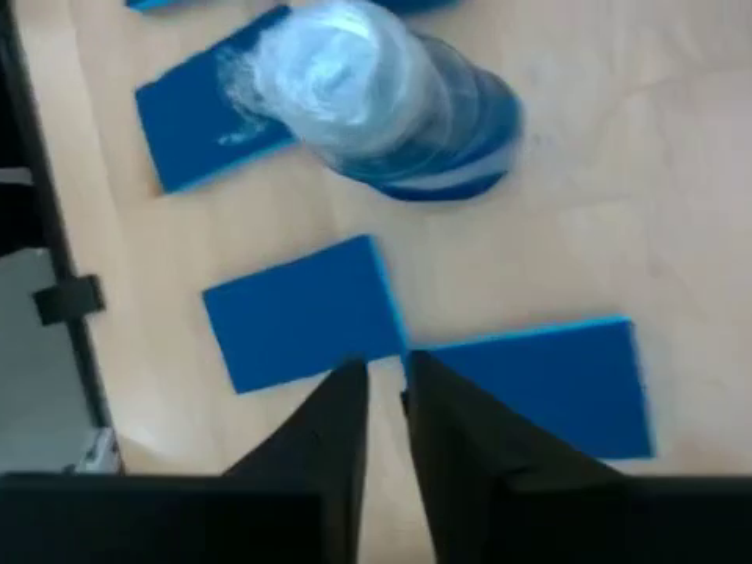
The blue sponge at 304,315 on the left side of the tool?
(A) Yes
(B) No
(A) Yes
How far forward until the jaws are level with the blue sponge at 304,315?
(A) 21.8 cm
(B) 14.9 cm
(B) 14.9 cm
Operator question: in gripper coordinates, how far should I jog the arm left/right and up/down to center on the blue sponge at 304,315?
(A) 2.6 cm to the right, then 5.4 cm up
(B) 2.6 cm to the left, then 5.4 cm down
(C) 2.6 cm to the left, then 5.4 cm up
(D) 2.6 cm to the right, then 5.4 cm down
(B) 2.6 cm to the left, then 5.4 cm down
